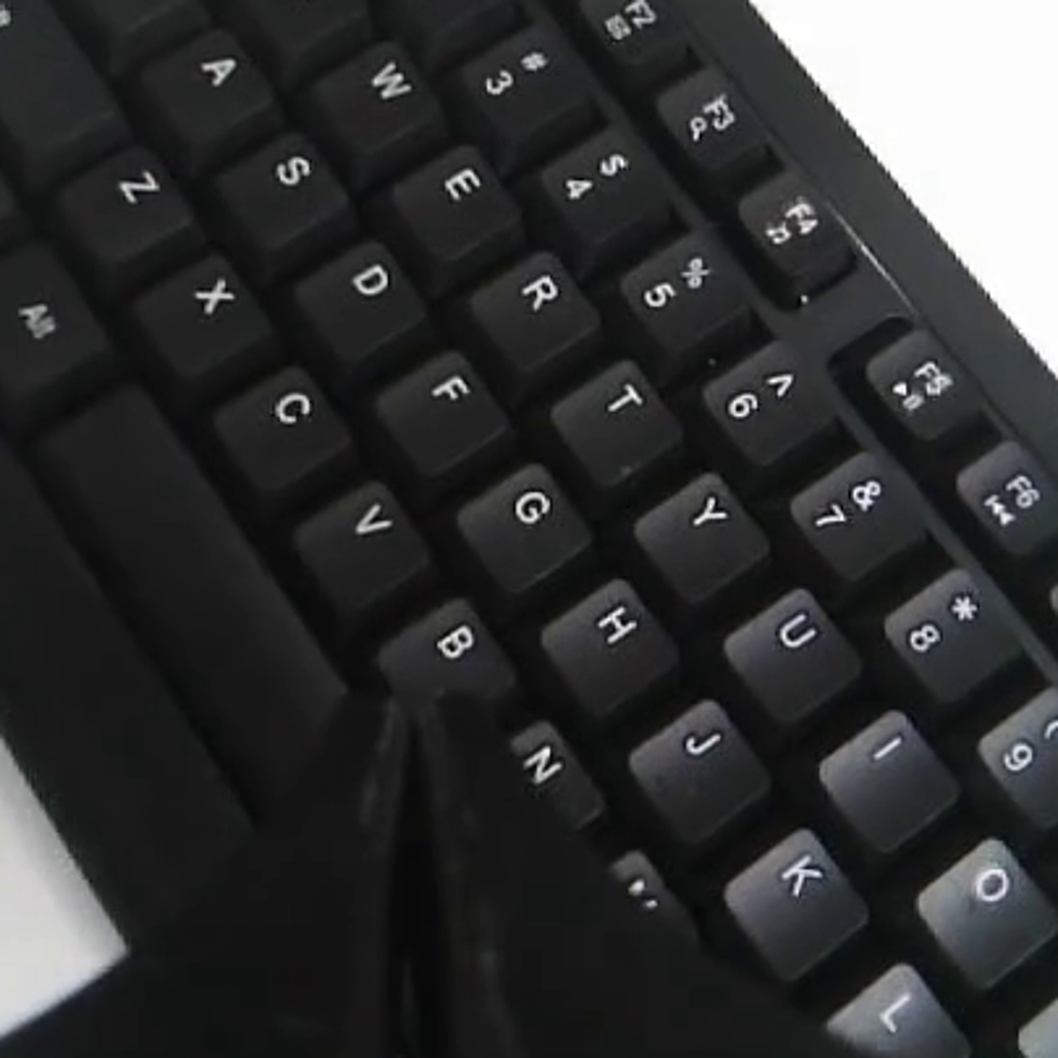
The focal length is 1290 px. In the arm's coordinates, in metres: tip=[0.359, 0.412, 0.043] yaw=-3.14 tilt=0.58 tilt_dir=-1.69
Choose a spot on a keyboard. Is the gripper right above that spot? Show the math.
Keyboard: pixel (305, 312)
Going straight down, the gripper lands at: (375, 839)
Offset right in the picture ≈ -0.010 m
Offset up in the picture ≈ 0.068 m
Picture right, in the arm's axes = (cos(yaw), sin(yaw)) = (cos(-3.14), sin(-3.14)) = (-1.000, -0.002)
Picture up, in the arm's axes = (-sin(yaw), cos(yaw)) = (0.002, -1.000)
Move = offset right * picture right + offset up * picture up = -0.010 * (-1.000, -0.002) + 0.068 * (0.002, -1.000) = (0.010, -0.068) m
New position = tip + move = (0.359, 0.412) + (0.010, -0.068) = (0.369, 0.344) m
Length of the move = sqrt(0.010^2 + (-0.068)^2) = 0.069 m
Lined up (within 0.02 m)? 0.069 >= 0.02, so no
